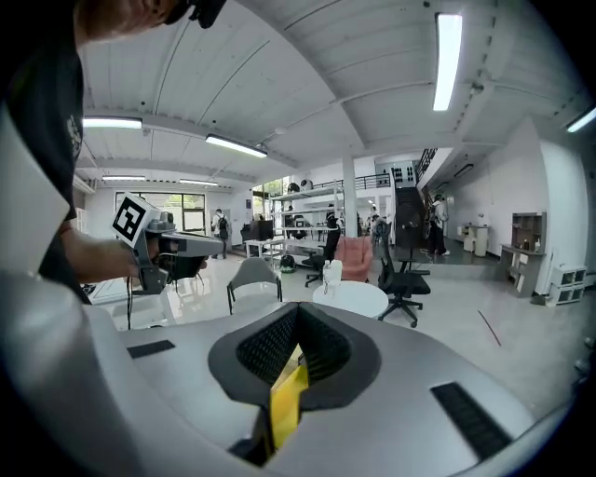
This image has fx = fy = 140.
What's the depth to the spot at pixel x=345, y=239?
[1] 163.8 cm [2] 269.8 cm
[2] 269.8 cm
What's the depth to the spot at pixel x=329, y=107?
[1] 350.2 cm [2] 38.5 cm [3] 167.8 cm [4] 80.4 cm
[3] 167.8 cm
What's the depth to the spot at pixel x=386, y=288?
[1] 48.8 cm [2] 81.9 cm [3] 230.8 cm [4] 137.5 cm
[4] 137.5 cm
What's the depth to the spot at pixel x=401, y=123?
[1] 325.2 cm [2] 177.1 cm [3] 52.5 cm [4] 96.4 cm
[2] 177.1 cm
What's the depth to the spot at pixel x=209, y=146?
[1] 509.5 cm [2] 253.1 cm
[2] 253.1 cm
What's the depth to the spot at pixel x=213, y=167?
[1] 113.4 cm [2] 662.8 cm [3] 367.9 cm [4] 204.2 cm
[3] 367.9 cm
